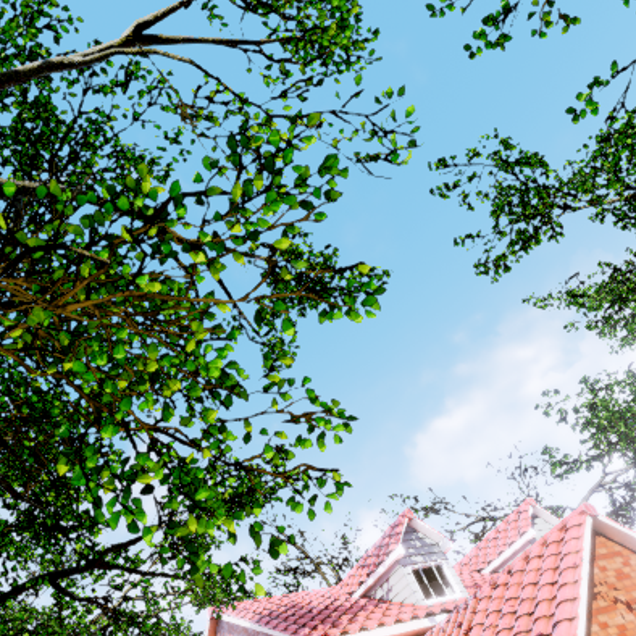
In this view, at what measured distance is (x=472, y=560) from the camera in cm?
2068

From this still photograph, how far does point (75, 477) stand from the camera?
12.2 ft

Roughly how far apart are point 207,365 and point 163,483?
4.07ft

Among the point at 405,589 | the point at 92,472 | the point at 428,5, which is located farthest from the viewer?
the point at 405,589

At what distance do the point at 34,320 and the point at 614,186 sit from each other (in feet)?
48.7

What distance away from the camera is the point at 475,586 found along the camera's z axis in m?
16.5

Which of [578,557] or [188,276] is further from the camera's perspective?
[578,557]

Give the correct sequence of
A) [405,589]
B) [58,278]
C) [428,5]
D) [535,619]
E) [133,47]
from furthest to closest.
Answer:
1. [405,589]
2. [535,619]
3. [133,47]
4. [428,5]
5. [58,278]

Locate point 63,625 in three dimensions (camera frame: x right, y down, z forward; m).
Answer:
(-7.27, 8.77, 13.77)

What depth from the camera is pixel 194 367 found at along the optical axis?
13.3ft

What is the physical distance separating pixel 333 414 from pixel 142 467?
2.04 meters

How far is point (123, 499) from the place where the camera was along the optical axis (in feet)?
14.5

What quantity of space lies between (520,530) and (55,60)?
19330 mm

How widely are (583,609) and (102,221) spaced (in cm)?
867

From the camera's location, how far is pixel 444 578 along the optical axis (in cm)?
1579

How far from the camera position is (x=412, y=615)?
13110 mm

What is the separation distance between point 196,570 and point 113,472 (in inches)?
46.2

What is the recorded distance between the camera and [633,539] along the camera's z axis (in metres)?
10.1

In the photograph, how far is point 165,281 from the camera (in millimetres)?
4628

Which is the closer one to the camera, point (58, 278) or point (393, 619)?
point (58, 278)

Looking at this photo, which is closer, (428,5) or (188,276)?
(188,276)

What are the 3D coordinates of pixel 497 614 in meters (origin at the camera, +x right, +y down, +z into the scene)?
(3.45, 5.79, 10.15)

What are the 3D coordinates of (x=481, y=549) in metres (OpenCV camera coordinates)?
(6.31, 9.13, 20.52)
